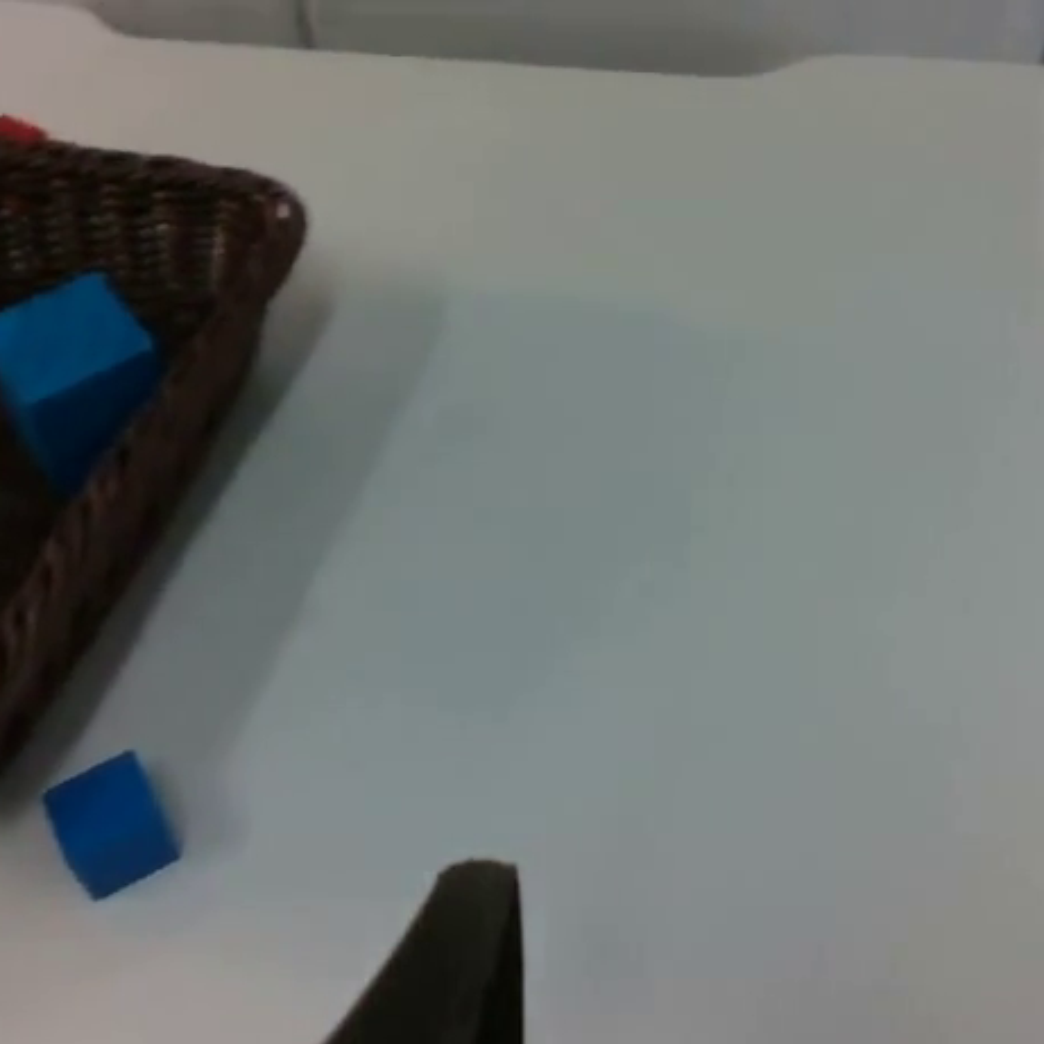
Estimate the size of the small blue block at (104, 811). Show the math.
Physical size: about 3.8 cm
Opposite edges: (84, 770), (138, 879)
Apparent size = sqrt((138 - 84)^2 + (879 - 770)^2) = 122 px
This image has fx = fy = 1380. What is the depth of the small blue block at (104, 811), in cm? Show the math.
Distance = focal length * physical size / apparent size = 1380 * 3.8 / 122 = 43.0 cm
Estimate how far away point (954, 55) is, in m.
0.71
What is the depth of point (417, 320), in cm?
59.8
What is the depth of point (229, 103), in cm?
71.4
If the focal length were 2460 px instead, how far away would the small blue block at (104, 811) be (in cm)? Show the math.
Distance = focal length * physical size / apparent size = 2460 * 3.8 / 122 = 76.6 cm
